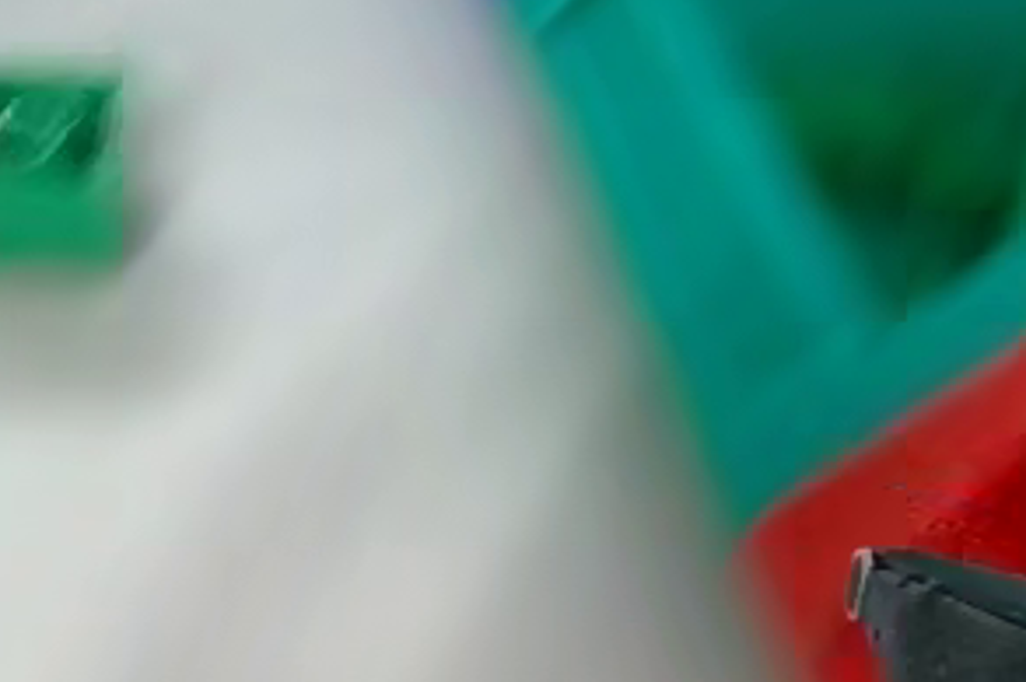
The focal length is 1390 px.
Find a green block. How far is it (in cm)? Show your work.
Location: (22, 155)
Opposite edges: (22, 71), (22, 260)
Span in pixels = 260 − 71 = 189 px
Physical span ≈ 3.2 cm
Distance from the camera = focal length × physical span / span in pixels = 1390 × 3.2 / 189 = 23.5 cm
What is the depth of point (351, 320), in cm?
24.4
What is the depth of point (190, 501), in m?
0.22
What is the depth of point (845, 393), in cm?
17.1
